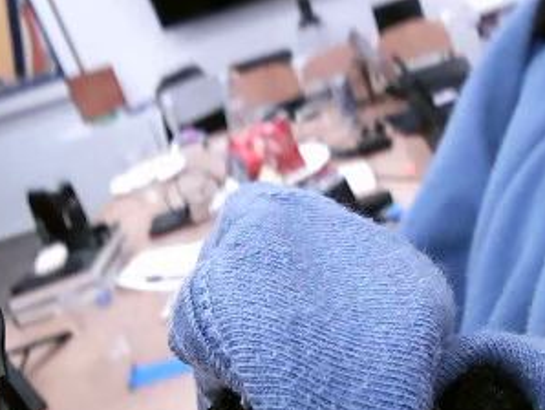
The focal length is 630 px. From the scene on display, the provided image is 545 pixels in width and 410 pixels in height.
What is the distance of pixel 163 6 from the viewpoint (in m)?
3.031

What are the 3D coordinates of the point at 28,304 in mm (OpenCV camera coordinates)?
(-364, 149, 1068)

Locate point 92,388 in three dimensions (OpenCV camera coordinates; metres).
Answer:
(-0.215, 0.224, 0.852)

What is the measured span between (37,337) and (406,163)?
2.249ft

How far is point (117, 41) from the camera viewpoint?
3.211 m

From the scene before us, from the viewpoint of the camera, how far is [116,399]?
2.653ft

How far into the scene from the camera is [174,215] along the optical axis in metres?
1.305

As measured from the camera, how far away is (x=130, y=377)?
0.845 m

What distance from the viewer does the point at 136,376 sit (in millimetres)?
844

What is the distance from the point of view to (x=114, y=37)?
3.208 meters

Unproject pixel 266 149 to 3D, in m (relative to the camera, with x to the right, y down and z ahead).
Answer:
(-0.011, -0.110, 1.245)

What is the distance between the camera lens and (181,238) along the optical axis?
1.211m

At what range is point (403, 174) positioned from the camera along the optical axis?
1.167m
